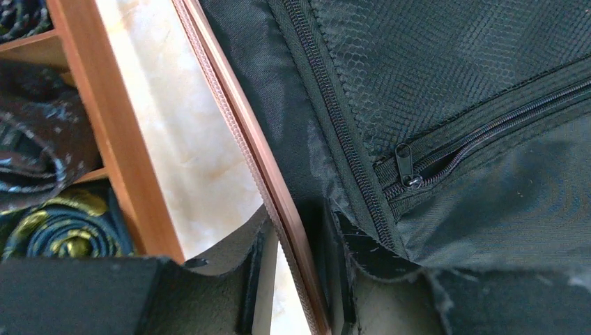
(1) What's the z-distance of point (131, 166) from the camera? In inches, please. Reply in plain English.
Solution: The depth of point (131, 166) is 7.5 in.
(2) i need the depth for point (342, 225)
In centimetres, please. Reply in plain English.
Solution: Point (342, 225) is at a depth of 10.6 cm.
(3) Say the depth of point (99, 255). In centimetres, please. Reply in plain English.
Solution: Point (99, 255) sits 18.3 cm from the camera.
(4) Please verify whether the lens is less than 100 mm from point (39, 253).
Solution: no
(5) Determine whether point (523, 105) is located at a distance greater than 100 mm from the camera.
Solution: yes
